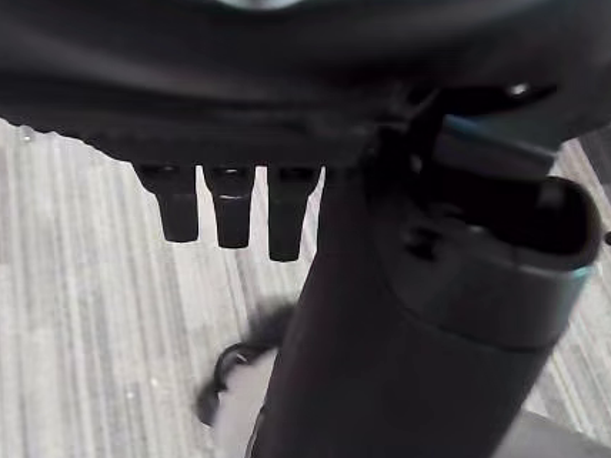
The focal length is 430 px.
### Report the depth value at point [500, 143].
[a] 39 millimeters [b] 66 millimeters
[b]

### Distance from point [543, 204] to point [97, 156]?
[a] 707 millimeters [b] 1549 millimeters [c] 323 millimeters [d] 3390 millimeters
[a]

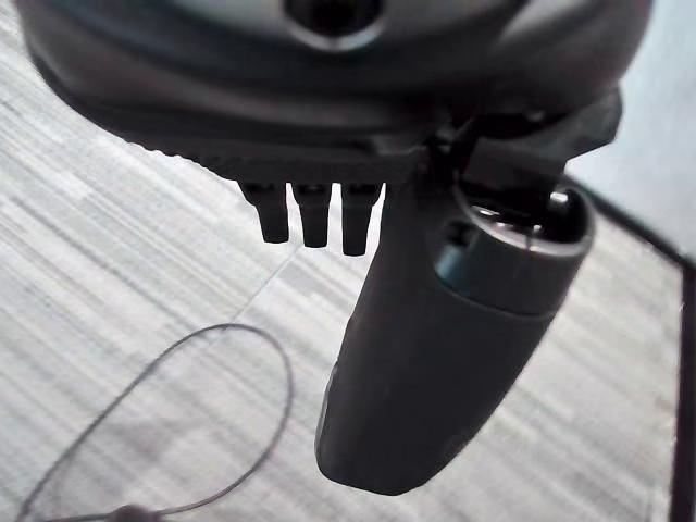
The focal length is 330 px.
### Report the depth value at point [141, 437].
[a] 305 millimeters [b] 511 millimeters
[b]

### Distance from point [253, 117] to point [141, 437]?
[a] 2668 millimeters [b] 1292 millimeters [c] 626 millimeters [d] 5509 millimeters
[c]

